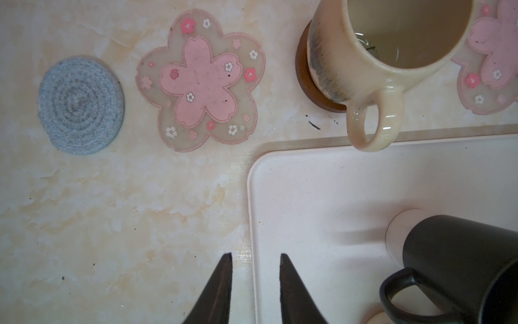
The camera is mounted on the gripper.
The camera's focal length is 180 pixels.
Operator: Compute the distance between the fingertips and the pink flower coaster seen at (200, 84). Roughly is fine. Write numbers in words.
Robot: nineteen centimetres
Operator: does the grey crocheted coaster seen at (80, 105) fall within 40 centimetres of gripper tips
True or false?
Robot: true
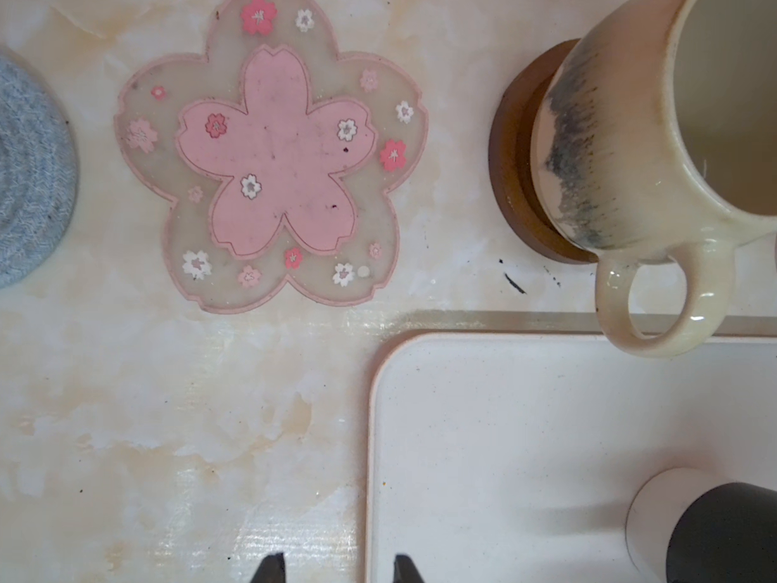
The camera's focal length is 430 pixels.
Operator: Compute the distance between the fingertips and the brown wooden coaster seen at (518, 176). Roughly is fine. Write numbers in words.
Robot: twenty centimetres
